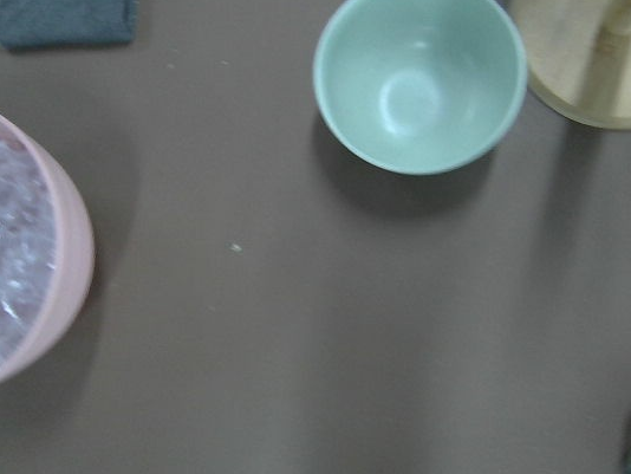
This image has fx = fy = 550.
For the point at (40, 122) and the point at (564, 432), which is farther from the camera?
the point at (40, 122)
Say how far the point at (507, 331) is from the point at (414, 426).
9.3cm
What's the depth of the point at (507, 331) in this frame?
37.4cm
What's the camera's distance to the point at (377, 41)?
39.4cm
